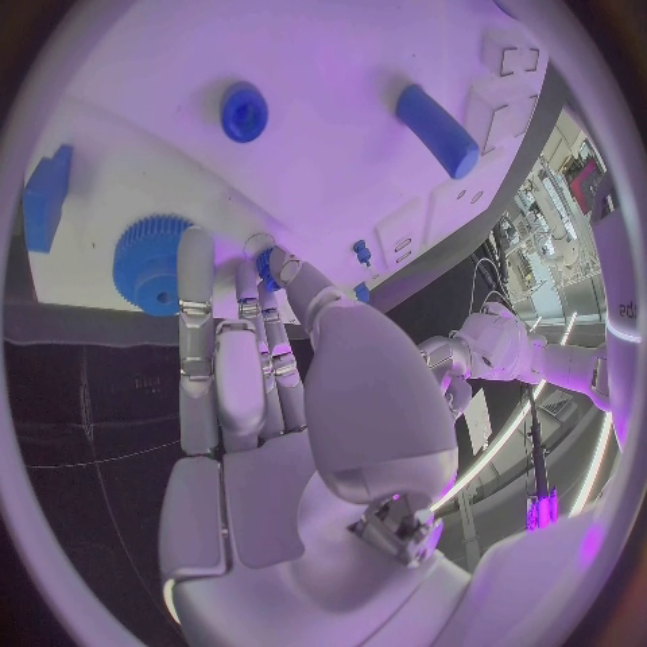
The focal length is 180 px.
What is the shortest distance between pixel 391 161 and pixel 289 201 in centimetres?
6.8

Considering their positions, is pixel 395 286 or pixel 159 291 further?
pixel 395 286

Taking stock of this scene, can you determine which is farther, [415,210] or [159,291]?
[415,210]

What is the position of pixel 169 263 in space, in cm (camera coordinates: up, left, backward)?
(2.3, 7.3, -7.0)

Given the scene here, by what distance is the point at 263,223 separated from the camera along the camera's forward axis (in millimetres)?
104

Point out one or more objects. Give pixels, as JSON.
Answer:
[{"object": "small blue plastic peg", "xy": [266, 264]}]

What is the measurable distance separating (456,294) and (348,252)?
2.469ft

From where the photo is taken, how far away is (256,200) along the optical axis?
0.08m

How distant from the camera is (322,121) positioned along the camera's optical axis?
58 millimetres

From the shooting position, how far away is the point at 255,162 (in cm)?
6.5

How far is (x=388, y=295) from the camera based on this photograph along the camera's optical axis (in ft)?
1.50

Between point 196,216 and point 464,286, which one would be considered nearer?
point 196,216

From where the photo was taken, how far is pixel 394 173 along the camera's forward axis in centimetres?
10.4

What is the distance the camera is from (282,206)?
9.3 centimetres

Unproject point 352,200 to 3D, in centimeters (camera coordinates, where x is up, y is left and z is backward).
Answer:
(6.8, -2.4, -11.4)

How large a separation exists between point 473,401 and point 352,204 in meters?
1.33

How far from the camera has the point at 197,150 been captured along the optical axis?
0.163ft

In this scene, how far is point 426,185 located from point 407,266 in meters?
0.20
